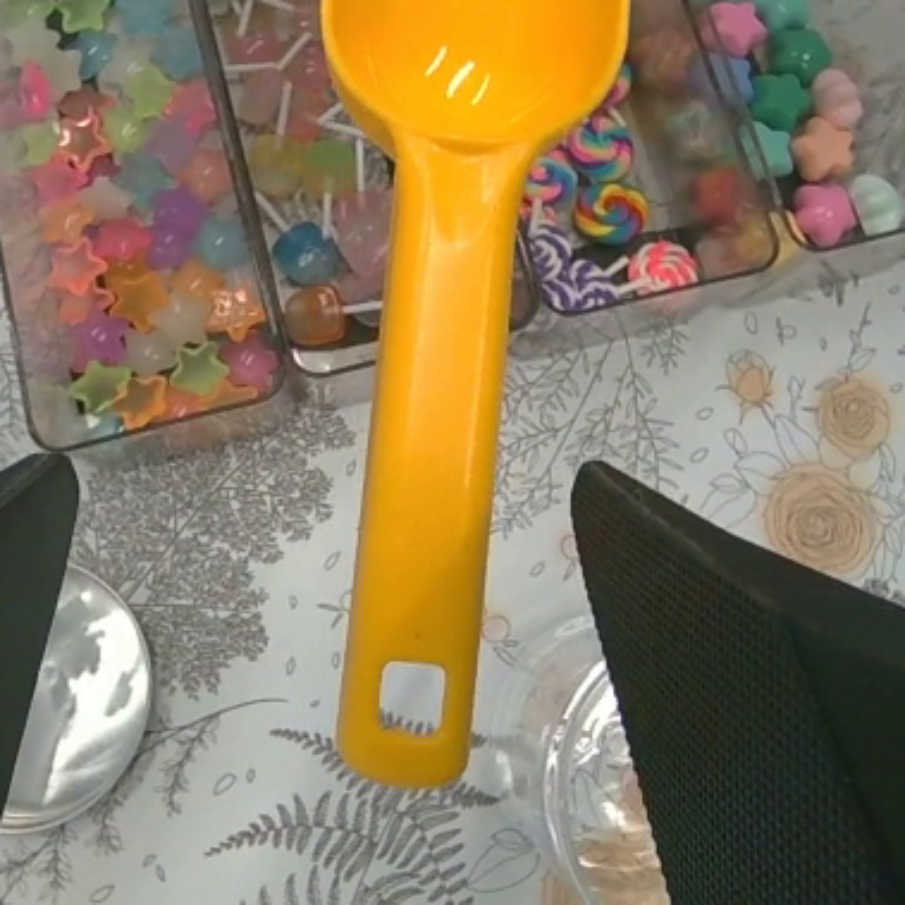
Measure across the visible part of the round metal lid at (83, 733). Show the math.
Real size ≈ 7.4 cm
Opposite edges: (61, 821), (119, 597)
Size in pixels = √((119 − 61)² + (821 − 597)²) = 231 px
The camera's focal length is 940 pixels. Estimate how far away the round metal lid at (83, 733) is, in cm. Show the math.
Depth = focal length × real size ÷ size in pixels = 940 × 7.4 ÷ 231 = 30.1 cm
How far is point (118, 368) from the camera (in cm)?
33.0
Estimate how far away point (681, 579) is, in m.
0.103
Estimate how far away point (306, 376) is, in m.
0.325
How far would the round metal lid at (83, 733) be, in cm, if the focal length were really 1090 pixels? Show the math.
Depth = focal length × real size ÷ size in pixels = 1090 × 7.4 ÷ 231 = 34.9 cm
